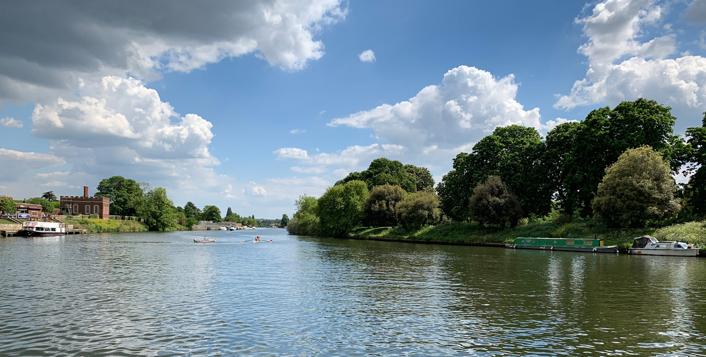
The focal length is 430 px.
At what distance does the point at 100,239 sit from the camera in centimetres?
7844

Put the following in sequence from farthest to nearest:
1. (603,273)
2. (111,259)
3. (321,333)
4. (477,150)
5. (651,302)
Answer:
(477,150)
(111,259)
(603,273)
(651,302)
(321,333)

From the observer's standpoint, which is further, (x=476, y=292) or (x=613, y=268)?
(x=613, y=268)

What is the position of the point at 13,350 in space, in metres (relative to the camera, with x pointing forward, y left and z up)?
(12.87, 10.25, -5.18)

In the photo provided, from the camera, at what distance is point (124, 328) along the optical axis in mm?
15516

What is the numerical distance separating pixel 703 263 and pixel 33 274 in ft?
175

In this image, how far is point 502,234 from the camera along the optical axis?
233 feet

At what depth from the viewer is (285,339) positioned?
14375mm

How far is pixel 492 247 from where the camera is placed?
67688 mm

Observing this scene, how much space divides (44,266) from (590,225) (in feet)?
211

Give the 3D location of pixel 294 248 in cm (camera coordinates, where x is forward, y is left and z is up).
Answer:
(6506, 888, -1063)

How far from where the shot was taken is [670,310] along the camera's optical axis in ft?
60.7

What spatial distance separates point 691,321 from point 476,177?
61.9 metres

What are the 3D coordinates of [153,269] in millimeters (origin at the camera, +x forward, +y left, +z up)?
(33531, 15658, -7167)

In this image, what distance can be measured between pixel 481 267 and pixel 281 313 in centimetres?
2288

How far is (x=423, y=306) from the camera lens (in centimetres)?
1989

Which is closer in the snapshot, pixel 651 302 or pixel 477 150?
pixel 651 302

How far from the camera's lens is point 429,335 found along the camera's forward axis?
15031 millimetres

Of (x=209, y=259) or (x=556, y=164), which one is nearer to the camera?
(x=209, y=259)

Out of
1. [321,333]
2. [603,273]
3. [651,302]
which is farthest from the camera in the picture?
[603,273]

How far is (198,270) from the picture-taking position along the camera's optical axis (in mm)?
33719

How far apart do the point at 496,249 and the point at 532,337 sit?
50.1 metres

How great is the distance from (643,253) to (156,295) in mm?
50045
